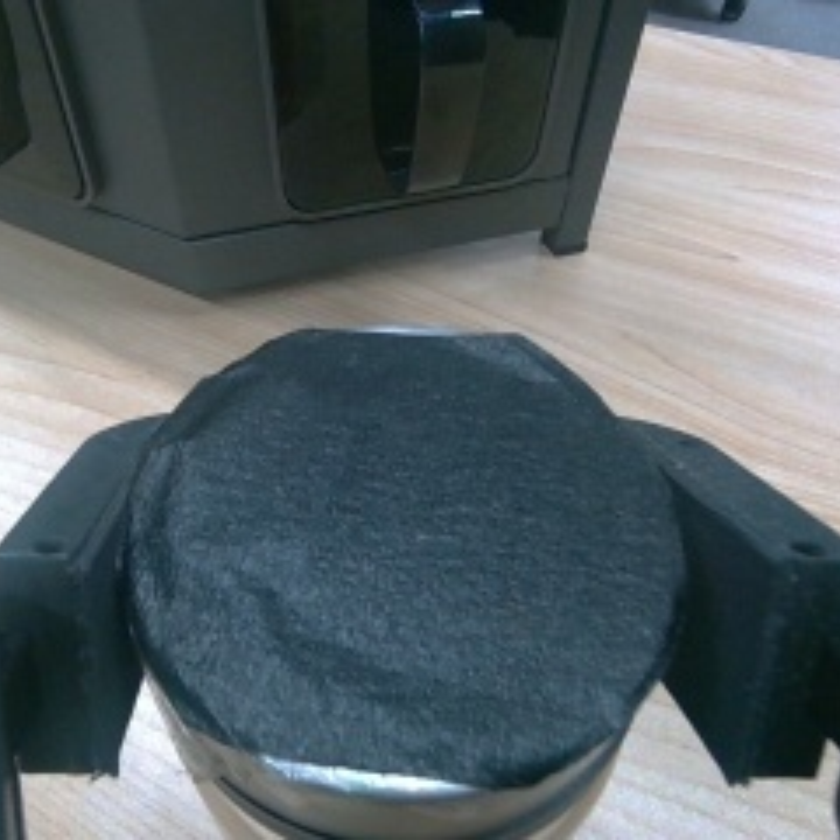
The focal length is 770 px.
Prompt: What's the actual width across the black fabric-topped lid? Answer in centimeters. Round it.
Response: 5 cm wide.

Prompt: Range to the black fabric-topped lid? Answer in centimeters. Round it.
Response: 7 cm from the camera.

